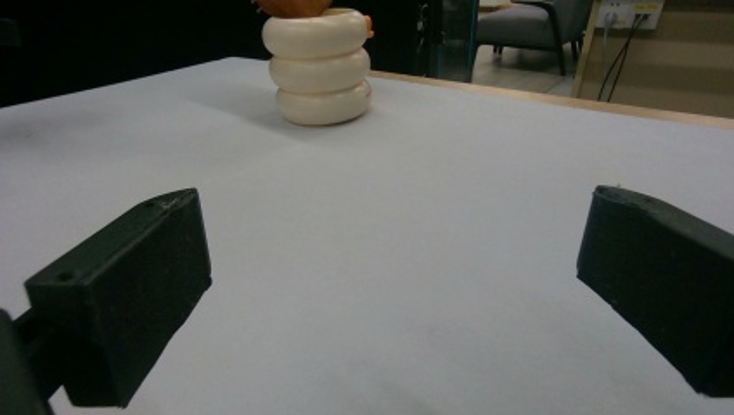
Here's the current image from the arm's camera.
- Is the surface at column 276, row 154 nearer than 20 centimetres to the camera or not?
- no
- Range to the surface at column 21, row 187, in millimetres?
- 304 millimetres
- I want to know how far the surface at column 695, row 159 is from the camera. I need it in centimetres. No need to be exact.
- 28 centimetres
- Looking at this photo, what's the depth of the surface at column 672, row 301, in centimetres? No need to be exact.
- 7 centimetres
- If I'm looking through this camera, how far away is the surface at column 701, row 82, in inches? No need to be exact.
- 45 inches
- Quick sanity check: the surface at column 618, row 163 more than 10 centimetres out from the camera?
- yes
